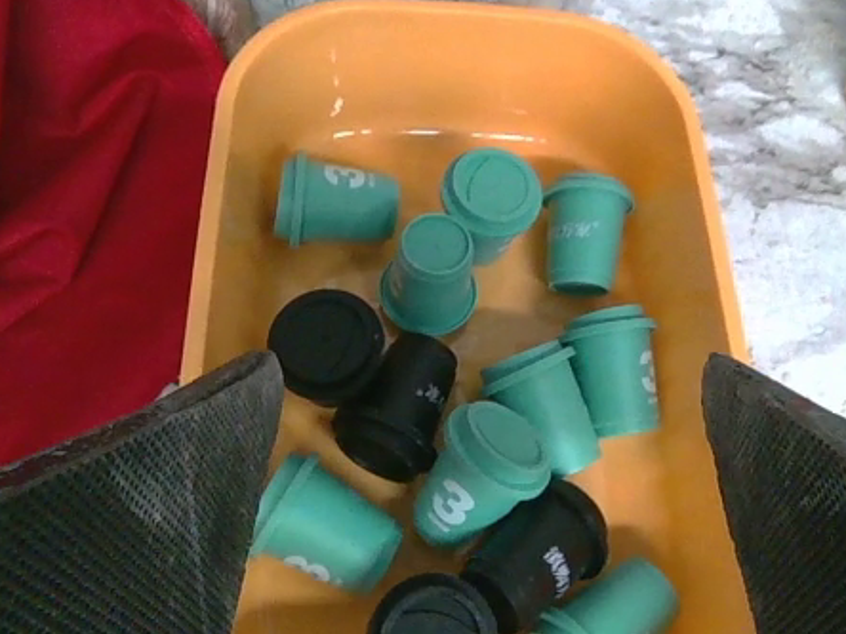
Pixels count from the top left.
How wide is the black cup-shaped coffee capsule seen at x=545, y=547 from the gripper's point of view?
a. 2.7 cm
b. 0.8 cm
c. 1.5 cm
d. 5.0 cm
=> a
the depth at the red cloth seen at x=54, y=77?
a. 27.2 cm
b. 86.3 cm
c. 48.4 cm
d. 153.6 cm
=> a
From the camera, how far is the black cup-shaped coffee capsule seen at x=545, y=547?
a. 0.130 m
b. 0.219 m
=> b
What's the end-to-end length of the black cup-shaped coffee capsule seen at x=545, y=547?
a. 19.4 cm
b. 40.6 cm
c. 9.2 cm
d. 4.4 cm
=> d
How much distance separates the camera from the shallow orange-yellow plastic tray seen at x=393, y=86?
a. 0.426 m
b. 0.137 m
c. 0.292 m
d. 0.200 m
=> c
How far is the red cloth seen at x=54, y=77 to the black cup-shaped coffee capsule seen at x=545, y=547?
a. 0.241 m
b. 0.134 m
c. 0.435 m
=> a
